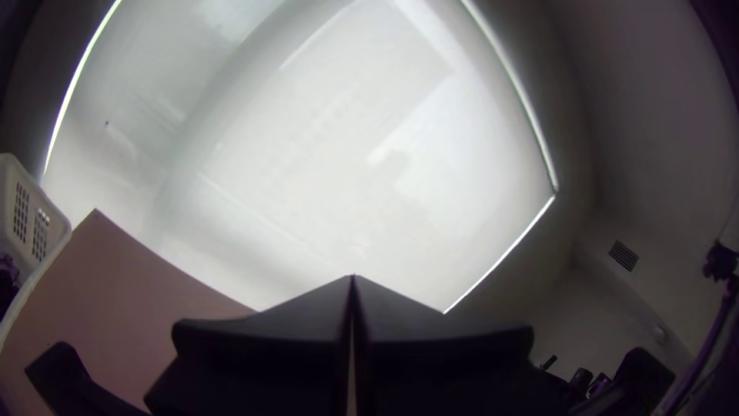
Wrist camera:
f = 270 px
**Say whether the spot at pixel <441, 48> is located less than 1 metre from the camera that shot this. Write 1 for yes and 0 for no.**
1

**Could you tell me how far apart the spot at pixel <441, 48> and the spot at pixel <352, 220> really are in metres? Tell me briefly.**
About 0.682 metres, straight-line.

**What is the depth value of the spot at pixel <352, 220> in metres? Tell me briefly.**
Roughly 0.915 metres.

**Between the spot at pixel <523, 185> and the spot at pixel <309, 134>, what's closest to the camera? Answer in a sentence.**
I'd say the spot at pixel <309, 134>.

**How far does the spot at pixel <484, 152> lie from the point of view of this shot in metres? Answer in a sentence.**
The camera is 0.961 metres from the spot at pixel <484, 152>.

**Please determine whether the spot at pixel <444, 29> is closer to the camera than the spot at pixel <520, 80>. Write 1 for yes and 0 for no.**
1

